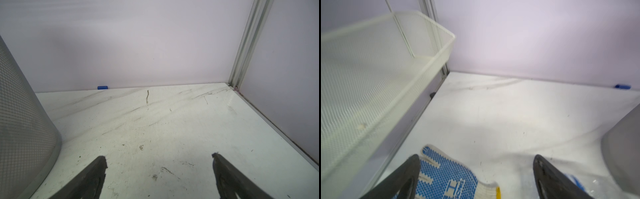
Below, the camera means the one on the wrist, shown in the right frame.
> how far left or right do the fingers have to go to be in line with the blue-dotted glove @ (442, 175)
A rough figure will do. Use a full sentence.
Relative to the jaws, the side-to-side position of the blue-dotted glove @ (442, 175) is 7 centimeters to the left.
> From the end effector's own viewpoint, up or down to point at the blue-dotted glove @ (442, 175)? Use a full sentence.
From the wrist cam's viewpoint, getting the tool on the blue-dotted glove @ (442, 175) means going down.
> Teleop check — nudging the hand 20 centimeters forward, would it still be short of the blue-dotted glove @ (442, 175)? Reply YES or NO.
NO
